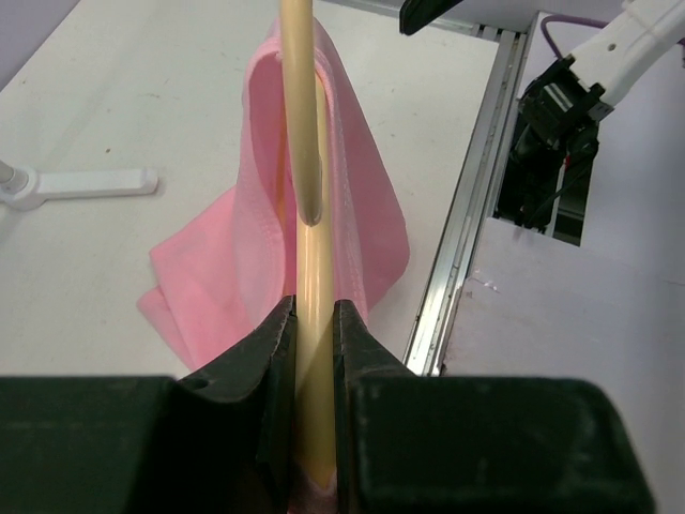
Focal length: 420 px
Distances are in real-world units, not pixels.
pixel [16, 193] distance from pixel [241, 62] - 14.4 inches
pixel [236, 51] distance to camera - 26.2 inches
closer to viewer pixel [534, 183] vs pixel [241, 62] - pixel [534, 183]
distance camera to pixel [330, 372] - 4.6 inches
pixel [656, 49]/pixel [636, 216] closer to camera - pixel [656, 49]
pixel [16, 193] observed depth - 21.2 inches
